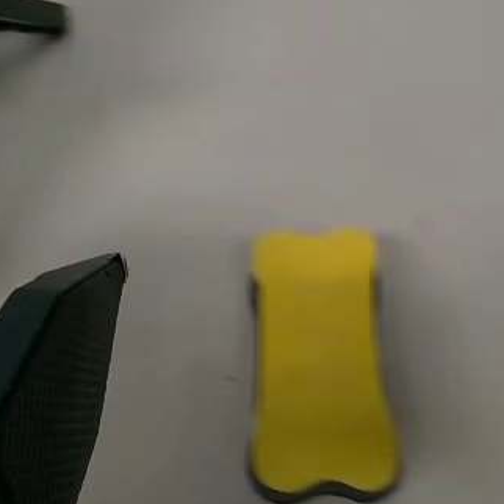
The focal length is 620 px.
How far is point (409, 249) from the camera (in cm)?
17.5
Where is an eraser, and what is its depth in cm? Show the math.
Pixel: (321, 360)
Endpoints: (319, 234), (325, 494)
Apparent span = sqrt((325 - 319)^2 + (494 - 234)^2) = 260 px
Real span: about 6.4 cm
Depth = focal length * real span / apparent span = 620 * 6.4 / 260 = 15.3 cm
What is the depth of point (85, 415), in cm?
8.3
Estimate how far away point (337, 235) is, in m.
0.166
